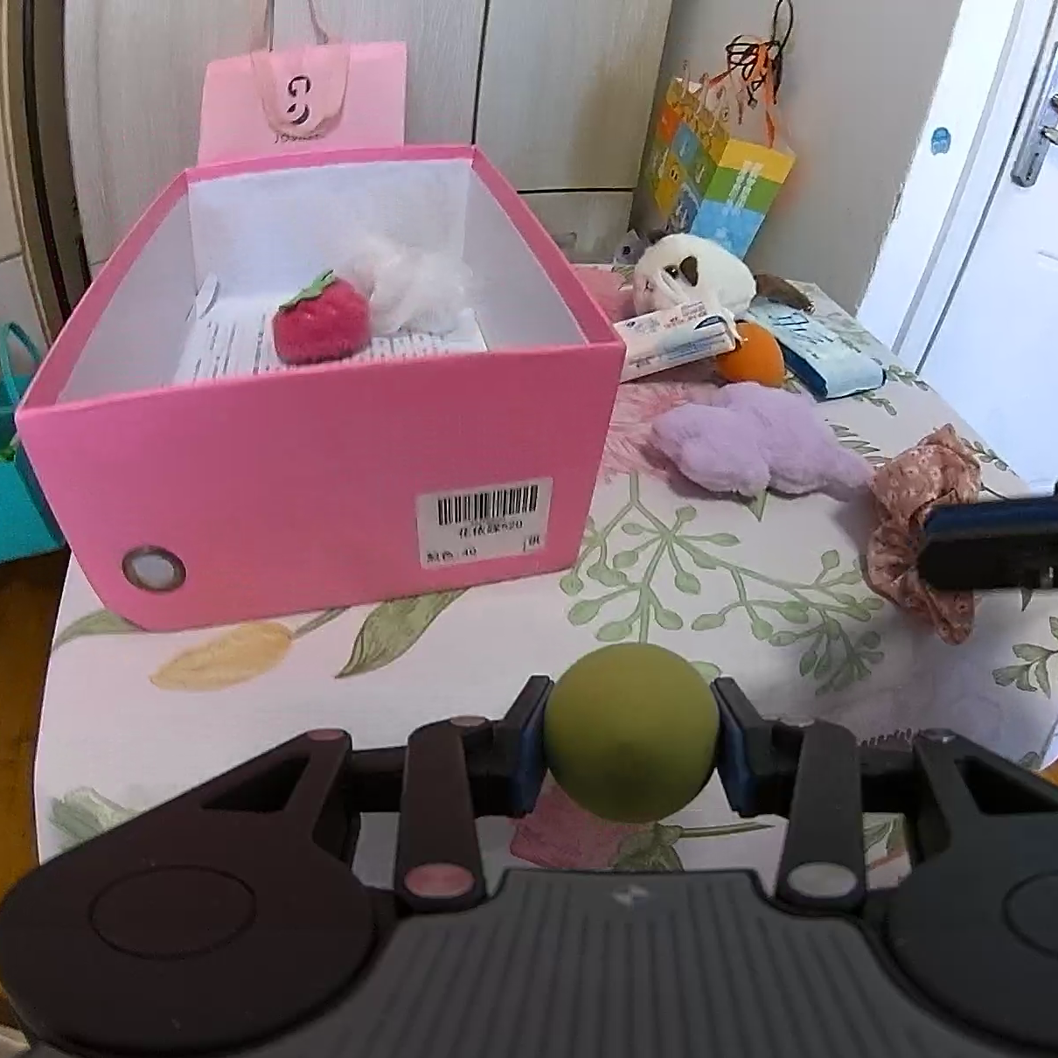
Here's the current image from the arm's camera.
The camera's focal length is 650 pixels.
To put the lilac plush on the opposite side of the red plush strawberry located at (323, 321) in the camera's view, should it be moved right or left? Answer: left
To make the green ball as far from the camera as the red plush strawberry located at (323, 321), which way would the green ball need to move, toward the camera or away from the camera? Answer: away from the camera
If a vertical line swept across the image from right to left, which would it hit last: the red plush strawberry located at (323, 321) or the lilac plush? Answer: the red plush strawberry
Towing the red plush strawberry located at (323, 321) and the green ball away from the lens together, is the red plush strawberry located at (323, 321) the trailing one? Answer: no
